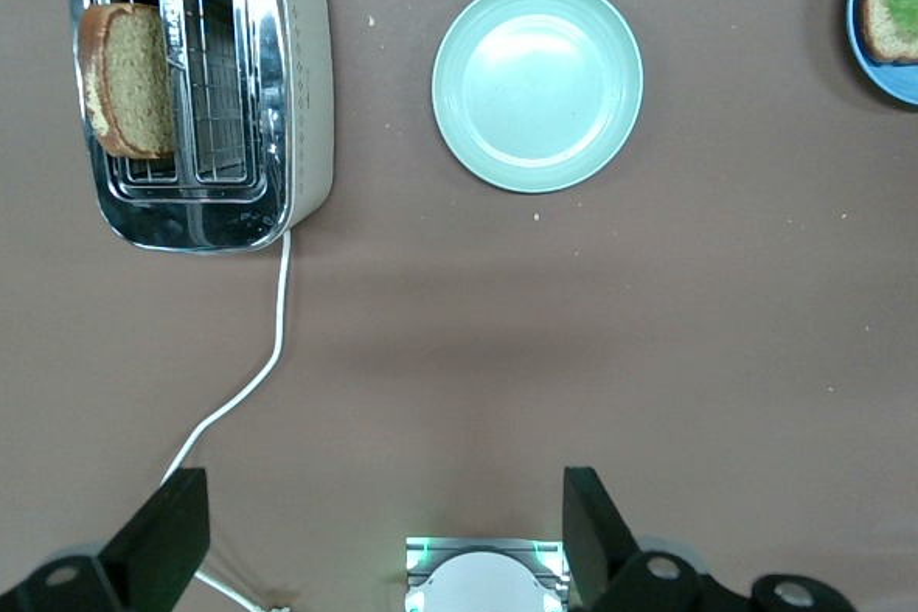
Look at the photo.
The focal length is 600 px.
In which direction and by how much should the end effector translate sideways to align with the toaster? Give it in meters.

left by 0.118 m

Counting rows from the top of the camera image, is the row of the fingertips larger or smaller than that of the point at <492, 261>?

larger

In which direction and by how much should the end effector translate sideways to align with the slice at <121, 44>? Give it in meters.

left by 0.193 m

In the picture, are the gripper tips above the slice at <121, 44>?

no

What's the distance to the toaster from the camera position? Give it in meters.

0.411 m

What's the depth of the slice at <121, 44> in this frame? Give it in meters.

0.399 m

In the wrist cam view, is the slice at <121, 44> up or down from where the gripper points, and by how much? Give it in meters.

up by 0.180 m

